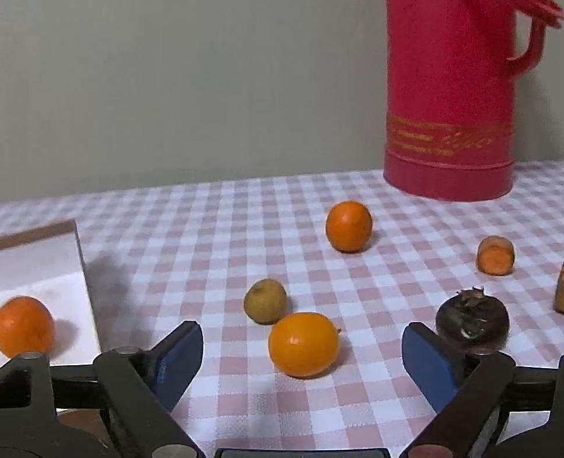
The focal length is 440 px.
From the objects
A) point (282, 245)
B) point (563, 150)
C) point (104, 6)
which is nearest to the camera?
point (282, 245)

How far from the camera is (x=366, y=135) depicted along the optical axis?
54.0cm

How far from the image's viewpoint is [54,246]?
30.3 centimetres

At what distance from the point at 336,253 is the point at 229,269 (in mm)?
84

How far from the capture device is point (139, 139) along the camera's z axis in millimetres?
526

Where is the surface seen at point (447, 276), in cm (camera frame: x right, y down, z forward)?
(11.7, 3.4, 29.4)

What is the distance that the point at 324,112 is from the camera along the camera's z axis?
0.526m

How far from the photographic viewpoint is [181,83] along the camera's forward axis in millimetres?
502

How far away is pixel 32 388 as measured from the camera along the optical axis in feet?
0.248

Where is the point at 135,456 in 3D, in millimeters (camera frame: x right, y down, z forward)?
(-25, 38, 62)

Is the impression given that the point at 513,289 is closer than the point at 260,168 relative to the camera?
Yes

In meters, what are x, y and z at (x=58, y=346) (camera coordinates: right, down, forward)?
(-0.139, 0.073, 0.238)

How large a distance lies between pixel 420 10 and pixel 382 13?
0.126 m

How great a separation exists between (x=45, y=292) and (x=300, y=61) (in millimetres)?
381

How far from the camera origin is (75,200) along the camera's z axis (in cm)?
48.7

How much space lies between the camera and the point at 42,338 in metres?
0.222

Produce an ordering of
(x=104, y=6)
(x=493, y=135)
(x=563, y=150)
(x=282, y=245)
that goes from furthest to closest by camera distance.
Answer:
(x=563, y=150) → (x=104, y=6) → (x=493, y=135) → (x=282, y=245)

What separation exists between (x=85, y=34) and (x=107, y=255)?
0.303 m

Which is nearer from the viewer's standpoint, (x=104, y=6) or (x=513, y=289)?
(x=513, y=289)

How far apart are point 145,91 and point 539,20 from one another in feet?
1.456

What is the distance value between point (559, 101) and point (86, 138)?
66.7 centimetres

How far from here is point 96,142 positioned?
0.522 metres
